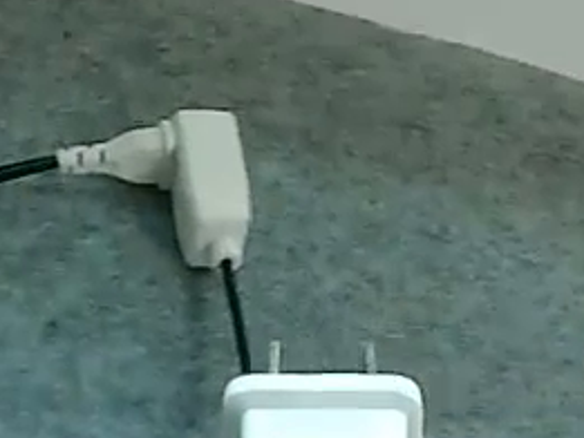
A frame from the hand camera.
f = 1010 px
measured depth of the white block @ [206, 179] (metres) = 0.33
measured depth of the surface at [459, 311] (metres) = 0.35
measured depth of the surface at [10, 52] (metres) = 0.38
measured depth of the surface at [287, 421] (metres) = 0.13
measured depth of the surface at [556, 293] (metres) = 0.38
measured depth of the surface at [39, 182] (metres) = 0.34
